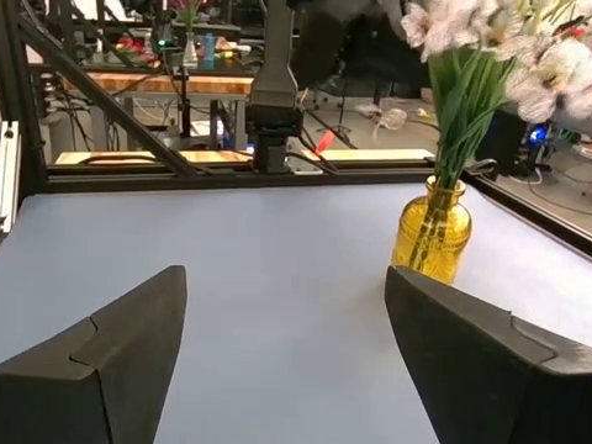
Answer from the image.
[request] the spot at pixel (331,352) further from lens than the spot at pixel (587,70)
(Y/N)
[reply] Y
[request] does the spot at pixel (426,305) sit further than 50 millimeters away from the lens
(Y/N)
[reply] Y
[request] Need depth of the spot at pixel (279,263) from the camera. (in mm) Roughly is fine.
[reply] 473
